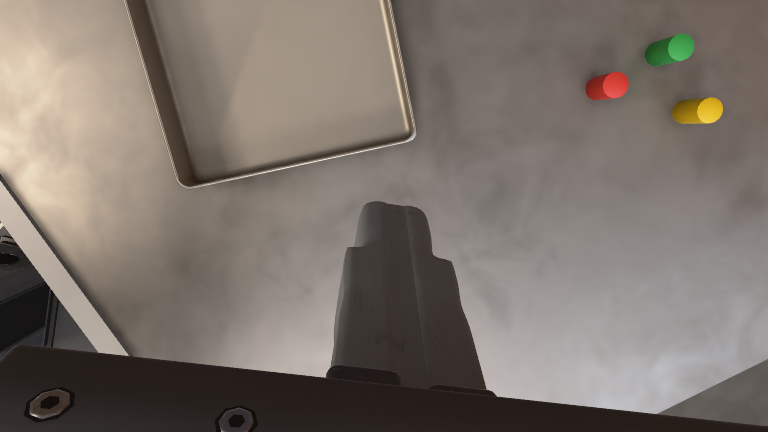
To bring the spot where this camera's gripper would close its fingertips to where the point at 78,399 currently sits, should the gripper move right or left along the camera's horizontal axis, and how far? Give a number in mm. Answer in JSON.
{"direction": "left", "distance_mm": 37}

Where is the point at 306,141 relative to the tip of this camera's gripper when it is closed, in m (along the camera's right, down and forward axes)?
(-0.069, -0.069, 0.260)

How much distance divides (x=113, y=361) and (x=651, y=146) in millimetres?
449

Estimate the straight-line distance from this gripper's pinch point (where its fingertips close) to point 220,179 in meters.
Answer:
0.274

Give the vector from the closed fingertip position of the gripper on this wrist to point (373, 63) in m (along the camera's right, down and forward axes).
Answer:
(-0.011, -0.133, 0.248)

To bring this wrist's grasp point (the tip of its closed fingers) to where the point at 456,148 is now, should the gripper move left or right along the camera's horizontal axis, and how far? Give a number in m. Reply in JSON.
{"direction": "right", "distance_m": 0.061}

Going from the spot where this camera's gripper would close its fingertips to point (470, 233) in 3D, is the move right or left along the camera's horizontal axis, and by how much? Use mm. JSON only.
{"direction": "right", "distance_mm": 76}

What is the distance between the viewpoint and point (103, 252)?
437 millimetres

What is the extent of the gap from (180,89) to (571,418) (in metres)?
0.417

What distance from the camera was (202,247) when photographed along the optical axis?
1.426ft

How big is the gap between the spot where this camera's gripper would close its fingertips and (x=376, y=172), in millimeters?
271

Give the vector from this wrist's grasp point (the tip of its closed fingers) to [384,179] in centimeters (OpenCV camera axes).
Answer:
(-0.1, -3.7, 26.9)

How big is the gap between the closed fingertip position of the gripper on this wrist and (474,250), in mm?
292

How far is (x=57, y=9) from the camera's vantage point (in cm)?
39.8

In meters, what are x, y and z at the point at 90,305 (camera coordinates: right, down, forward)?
(-0.271, 0.083, 0.441)

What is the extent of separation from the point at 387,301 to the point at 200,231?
1.213ft

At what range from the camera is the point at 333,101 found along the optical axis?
16.00 inches

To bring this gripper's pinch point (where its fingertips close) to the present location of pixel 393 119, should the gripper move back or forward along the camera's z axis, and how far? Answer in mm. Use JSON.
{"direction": "forward", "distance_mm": 256}

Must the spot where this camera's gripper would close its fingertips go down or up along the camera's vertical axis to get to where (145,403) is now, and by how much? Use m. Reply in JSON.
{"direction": "down", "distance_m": 0.017}

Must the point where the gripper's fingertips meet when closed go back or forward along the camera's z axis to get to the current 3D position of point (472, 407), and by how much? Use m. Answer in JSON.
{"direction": "back", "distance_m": 0.089}
